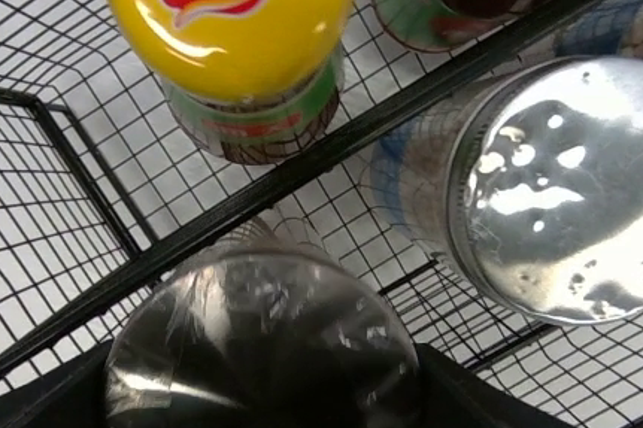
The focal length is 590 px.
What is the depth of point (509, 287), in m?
0.123
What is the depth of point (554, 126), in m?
0.113
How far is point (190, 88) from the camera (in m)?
0.080
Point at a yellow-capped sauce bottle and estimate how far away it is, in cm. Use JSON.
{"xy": [230, 2], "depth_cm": 7.2}
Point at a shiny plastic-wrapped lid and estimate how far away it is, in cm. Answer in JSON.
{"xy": [263, 394], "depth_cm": 11.2}
